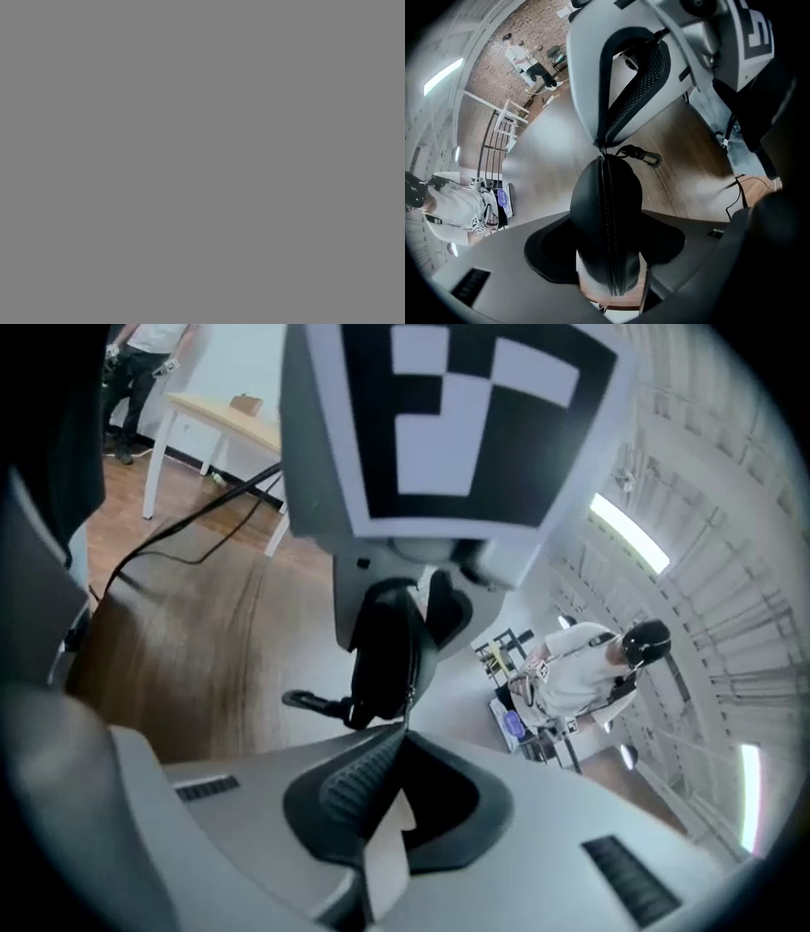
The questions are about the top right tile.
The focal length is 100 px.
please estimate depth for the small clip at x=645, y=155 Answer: Estimated at 22.4 centimetres.
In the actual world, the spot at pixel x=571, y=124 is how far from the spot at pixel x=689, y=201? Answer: ~43.2 centimetres
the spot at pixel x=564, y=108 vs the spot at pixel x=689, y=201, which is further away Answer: The spot at pixel x=564, y=108 lies farther out.
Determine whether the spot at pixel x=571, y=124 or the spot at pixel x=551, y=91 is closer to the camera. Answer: That's the spot at pixel x=571, y=124.
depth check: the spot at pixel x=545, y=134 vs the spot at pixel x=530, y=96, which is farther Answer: the spot at pixel x=530, y=96
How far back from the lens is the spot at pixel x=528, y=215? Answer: Looks like 35.0 centimetres.
